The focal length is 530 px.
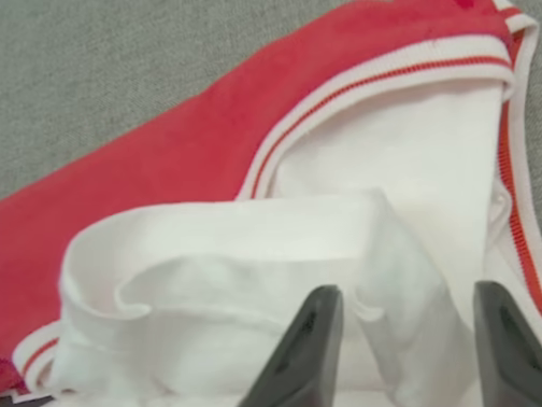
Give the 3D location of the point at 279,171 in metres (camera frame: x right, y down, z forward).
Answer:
(0.003, -0.009, 0.151)

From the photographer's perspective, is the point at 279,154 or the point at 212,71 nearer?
the point at 279,154

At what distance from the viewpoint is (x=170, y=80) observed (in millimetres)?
210

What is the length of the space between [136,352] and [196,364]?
0.57 inches

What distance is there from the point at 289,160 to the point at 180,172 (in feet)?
0.17

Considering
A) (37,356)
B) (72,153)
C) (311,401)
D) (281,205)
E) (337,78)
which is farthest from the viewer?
(72,153)

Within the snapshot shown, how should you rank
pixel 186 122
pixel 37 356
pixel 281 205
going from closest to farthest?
pixel 281 205 < pixel 37 356 < pixel 186 122

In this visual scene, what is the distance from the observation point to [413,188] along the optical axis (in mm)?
132

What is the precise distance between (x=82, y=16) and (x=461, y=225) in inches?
7.73

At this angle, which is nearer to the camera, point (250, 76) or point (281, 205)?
point (281, 205)

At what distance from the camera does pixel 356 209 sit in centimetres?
11.4

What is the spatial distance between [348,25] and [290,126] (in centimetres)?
3.7

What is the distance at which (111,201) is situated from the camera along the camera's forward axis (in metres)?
0.20

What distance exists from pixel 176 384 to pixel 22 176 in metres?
0.12

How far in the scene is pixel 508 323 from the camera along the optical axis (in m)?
0.08

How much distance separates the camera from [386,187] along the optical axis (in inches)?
5.32

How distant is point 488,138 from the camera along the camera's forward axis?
12.7 cm

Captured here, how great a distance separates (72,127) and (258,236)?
5.08 inches

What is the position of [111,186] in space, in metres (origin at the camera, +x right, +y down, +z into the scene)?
(-0.055, -0.005, 0.204)

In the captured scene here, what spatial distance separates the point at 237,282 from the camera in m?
0.12

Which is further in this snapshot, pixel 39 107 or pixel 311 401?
pixel 39 107

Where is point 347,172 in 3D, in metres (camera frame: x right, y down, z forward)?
(0.021, -0.008, 0.142)

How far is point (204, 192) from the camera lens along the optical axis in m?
0.18
